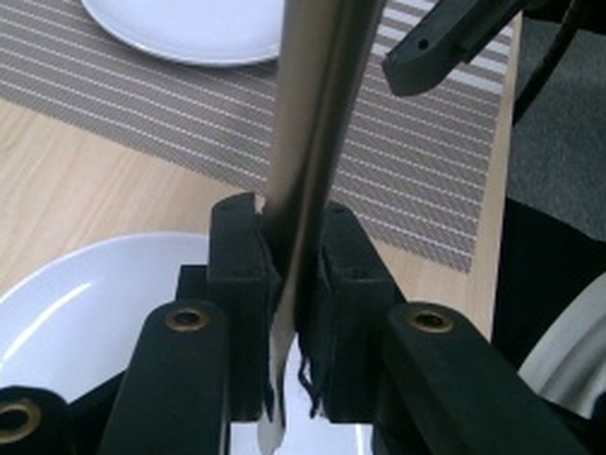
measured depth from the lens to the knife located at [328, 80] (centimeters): 6.1
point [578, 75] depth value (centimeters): 140.4
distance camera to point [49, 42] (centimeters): 34.0
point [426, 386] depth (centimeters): 6.4
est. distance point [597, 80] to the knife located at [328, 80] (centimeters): 157.0
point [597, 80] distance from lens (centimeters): 140.5
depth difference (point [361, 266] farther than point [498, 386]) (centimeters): 2.1
